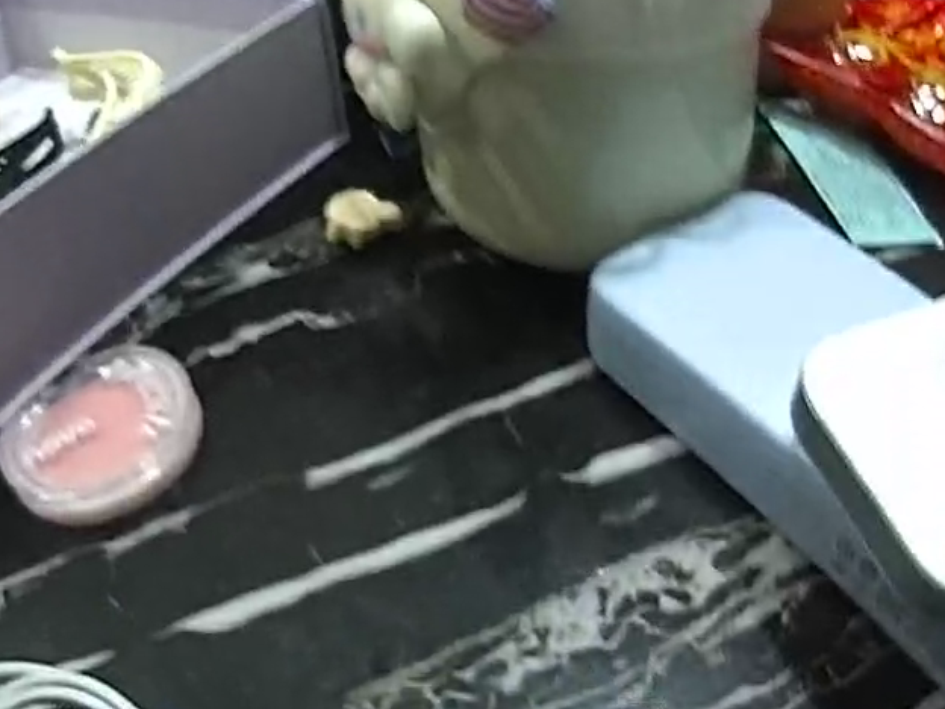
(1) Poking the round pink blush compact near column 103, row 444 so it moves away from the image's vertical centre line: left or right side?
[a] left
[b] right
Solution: b
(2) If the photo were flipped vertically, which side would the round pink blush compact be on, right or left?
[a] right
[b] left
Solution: b
